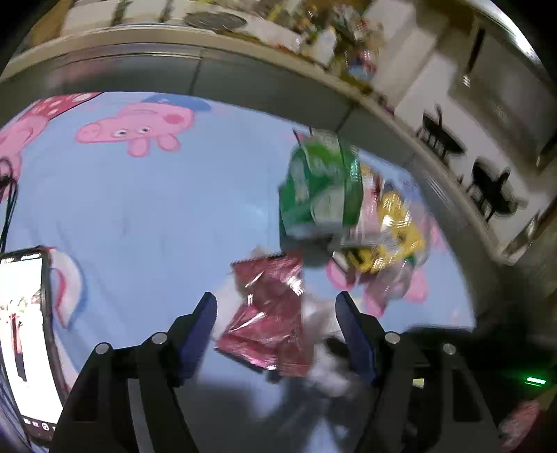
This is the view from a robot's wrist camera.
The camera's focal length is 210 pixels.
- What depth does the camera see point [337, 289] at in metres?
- The range from the camera to point [337, 289] is 0.21 metres.
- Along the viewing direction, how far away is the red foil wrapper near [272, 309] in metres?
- The red foil wrapper near [272, 309] appears at a camera distance of 0.14 metres.
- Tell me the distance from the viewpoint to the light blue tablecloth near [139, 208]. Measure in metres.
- The camera sees the light blue tablecloth near [139, 208] at a depth of 0.16 metres.
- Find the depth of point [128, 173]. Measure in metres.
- Measured from the camera, point [128, 173] is 0.17 metres away.
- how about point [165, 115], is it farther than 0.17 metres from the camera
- Yes.
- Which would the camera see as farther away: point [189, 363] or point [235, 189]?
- Comparing point [189, 363] with point [235, 189], the object at greater depth is point [235, 189].
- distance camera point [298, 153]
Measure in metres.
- From the lens, point [298, 153] is about 0.21 metres away.
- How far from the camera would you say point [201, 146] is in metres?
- By my estimate, point [201, 146] is 0.24 metres from the camera.
